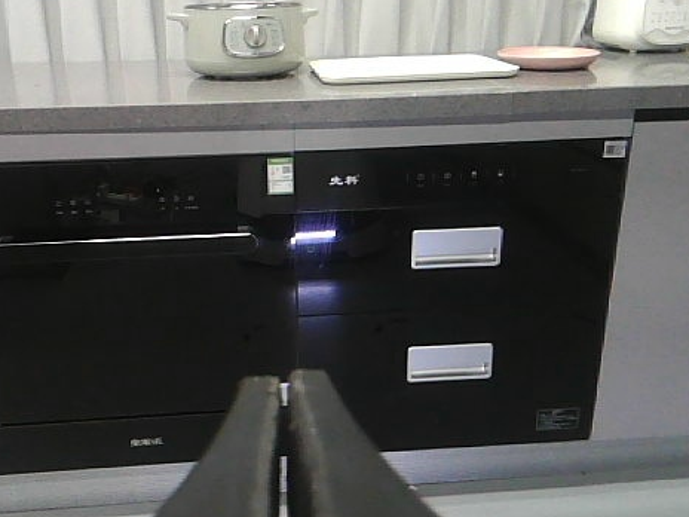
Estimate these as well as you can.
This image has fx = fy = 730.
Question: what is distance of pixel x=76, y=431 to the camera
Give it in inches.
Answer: 53.1

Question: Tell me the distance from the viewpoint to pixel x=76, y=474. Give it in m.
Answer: 1.391

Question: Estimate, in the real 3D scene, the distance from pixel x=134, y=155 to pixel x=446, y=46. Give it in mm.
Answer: 1017

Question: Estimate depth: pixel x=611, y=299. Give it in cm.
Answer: 142.8

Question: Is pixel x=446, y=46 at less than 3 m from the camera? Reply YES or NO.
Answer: YES

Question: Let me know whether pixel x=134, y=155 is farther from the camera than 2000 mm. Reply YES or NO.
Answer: NO

